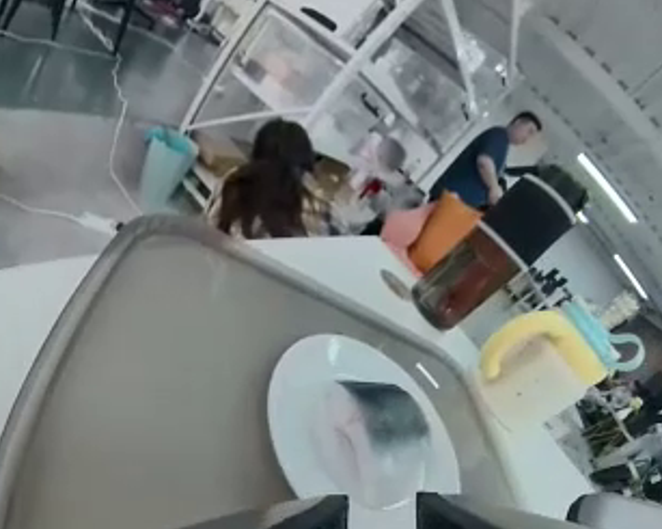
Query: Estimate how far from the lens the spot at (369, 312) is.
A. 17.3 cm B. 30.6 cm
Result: B.
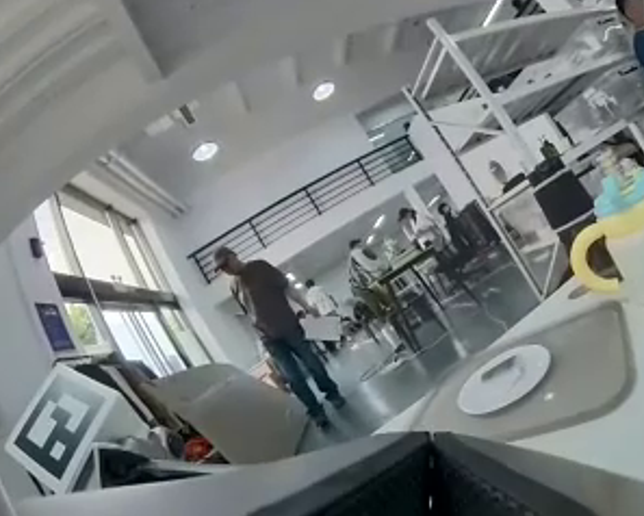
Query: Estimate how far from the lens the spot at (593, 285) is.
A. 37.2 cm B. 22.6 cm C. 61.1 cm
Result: A.
